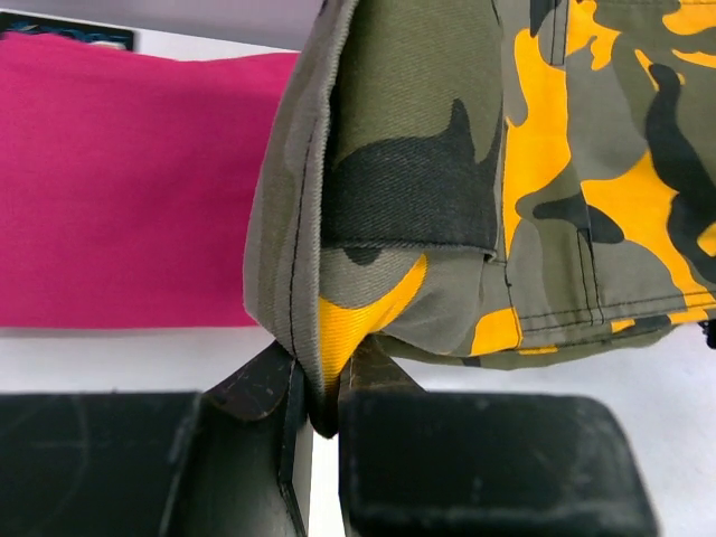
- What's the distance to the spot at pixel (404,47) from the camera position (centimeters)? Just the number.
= 10.0
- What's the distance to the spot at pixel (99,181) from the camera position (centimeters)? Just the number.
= 33.8
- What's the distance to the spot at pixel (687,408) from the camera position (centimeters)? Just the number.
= 45.9
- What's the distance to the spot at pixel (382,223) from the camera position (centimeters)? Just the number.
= 9.8
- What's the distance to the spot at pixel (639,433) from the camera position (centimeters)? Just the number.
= 43.1
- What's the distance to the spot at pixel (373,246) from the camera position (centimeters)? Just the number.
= 9.8
